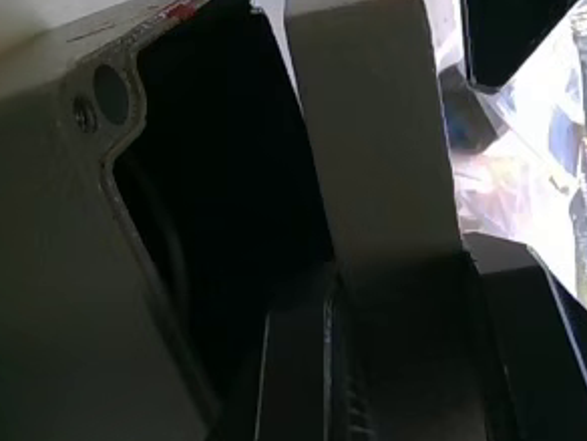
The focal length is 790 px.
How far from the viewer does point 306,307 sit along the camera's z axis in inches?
3.38

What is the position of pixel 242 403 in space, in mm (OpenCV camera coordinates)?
(-5, 17, 73)

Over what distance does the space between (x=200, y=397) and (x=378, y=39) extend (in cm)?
4.7

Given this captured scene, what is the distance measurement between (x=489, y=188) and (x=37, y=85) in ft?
1.06

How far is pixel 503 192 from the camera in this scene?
15.08 inches

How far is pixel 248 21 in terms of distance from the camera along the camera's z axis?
12.2 centimetres

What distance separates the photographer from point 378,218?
9.0cm

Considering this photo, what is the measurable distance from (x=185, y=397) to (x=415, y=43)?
51 mm

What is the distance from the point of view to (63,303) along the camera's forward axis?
0.319ft

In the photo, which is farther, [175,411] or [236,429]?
[175,411]

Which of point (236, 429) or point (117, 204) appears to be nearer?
point (236, 429)

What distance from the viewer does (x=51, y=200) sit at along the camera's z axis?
92 mm

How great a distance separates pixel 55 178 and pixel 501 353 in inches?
2.07

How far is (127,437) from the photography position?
10.4 centimetres

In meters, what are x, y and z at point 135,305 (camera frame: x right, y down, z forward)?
(-0.019, 0.010, 0.095)

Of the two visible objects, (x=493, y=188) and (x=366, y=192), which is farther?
(x=493, y=188)

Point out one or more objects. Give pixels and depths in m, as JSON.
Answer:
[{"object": "lid", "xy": [362, 148], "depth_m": 0.087}, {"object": "box", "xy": [33, 288], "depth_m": 0.097}]

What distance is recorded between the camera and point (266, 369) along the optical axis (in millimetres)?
77
